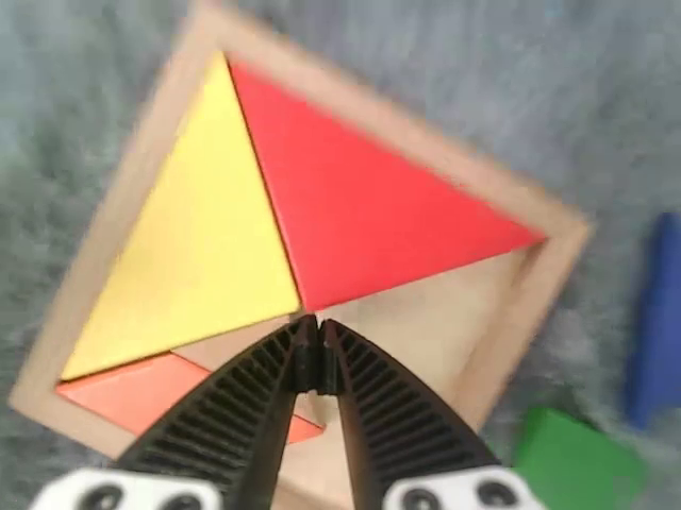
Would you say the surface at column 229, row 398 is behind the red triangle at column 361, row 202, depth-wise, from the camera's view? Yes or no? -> no
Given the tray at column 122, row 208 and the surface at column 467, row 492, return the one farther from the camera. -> the tray at column 122, row 208
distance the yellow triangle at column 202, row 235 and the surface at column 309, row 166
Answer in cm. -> roughly 3.5 centimeters
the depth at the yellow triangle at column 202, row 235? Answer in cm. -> roughly 13.4 centimeters
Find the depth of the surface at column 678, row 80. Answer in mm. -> roughly 140 millimeters
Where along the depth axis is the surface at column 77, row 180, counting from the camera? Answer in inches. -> roughly 5.5 inches
